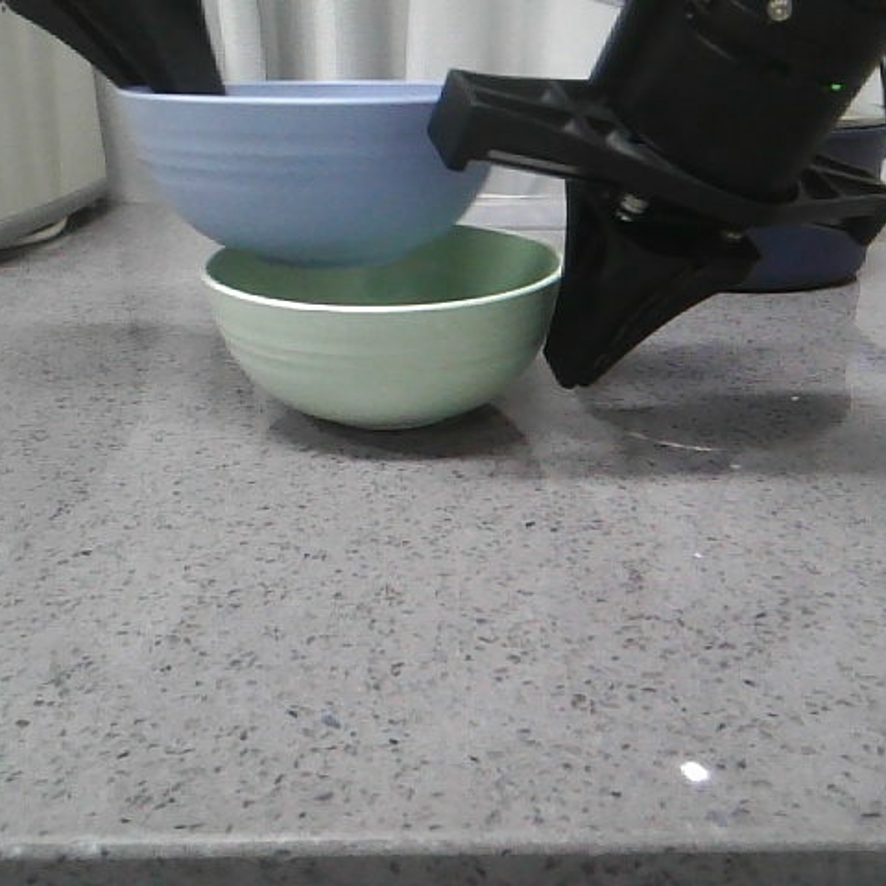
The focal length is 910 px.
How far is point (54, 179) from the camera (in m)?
0.596
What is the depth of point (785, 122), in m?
0.233
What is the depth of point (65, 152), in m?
0.610
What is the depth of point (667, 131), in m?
0.243
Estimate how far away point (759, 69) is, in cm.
22.6
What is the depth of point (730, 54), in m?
0.227
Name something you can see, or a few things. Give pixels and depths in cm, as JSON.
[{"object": "blue saucepan", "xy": [800, 253], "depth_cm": 48.8}]
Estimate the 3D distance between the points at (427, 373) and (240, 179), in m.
0.081
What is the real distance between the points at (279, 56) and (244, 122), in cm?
61.5
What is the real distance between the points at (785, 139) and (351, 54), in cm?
57.5
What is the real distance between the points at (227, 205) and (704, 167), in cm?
14.2
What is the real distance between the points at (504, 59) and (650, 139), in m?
0.596
